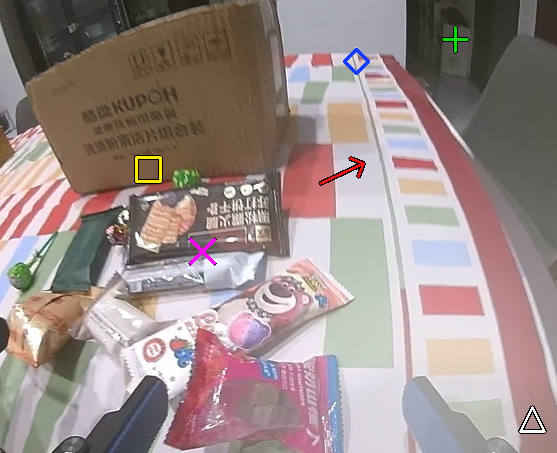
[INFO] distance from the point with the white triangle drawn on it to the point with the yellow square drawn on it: 0.352 m
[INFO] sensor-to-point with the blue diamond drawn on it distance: 0.580 m
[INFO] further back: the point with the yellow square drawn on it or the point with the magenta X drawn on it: the point with the yellow square drawn on it
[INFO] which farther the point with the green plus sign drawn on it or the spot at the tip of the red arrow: the point with the green plus sign drawn on it
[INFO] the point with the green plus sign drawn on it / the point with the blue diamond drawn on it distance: 3.106 m
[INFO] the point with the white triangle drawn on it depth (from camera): 0.104 m
